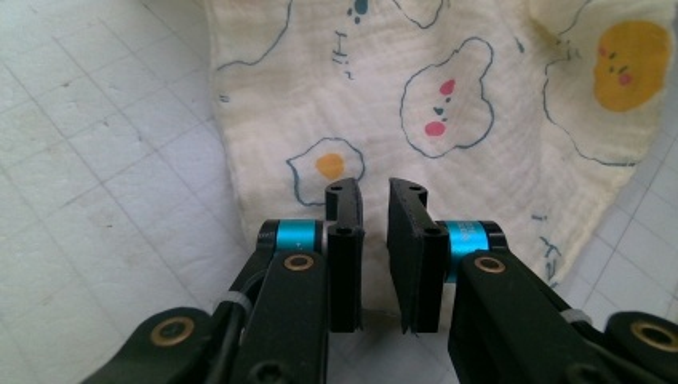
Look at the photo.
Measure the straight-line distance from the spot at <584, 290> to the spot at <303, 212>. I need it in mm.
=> 105 mm
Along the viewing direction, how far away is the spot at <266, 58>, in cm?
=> 13.7 cm
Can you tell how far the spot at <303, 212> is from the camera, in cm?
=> 10.2 cm
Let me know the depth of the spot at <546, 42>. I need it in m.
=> 0.169 m
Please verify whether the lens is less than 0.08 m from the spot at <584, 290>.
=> No
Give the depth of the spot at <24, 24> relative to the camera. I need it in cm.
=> 14.4 cm
